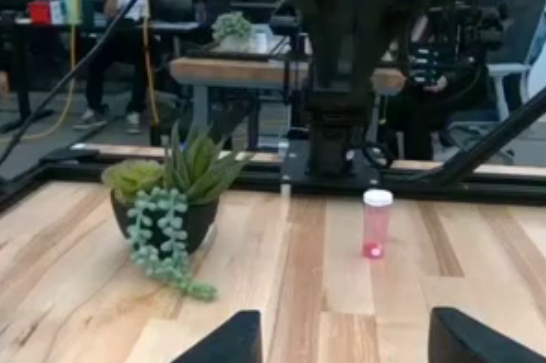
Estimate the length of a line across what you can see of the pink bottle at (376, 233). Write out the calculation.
Actual span ≈ 6.5 cm
Edge pixels: (376, 257), (378, 191)
Apparent span = √((378 − 376)² + (257 − 191)²) = 66 px
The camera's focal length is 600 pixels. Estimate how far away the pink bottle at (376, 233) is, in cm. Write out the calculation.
Depth = focal length × actual span / apparent span = 600 × 6.5 / 66 = 59.1 cm
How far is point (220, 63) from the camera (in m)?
1.956
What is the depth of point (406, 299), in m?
0.506
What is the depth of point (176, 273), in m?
0.516
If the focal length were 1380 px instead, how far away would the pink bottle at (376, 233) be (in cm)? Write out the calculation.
Depth = focal length × actual span / apparent span = 1380 × 6.5 / 66 = 135.9 cm
